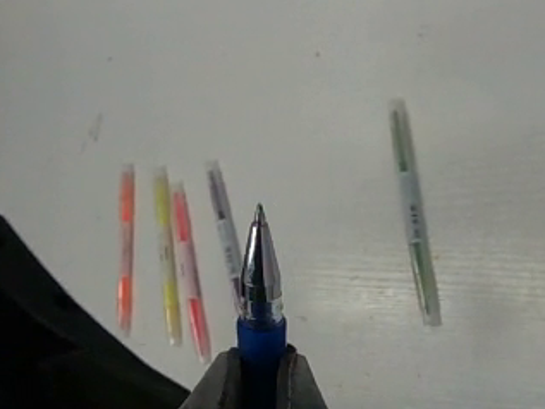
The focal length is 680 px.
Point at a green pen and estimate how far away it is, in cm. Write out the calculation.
Position in the image: (398, 109)
Endpoints: (394, 100), (432, 325)
Size in pixels = √((432 − 394)² + (325 − 100)²) = 228 px
Physical size ≈ 15.5 cm
Depth = focal length × physical size / size in pixels = 680 × 15.5 / 228 = 46.2 cm
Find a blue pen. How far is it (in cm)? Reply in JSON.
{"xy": [260, 330], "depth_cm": 13.5}
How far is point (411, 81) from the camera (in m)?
0.45
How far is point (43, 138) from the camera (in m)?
0.68
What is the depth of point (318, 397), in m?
0.11
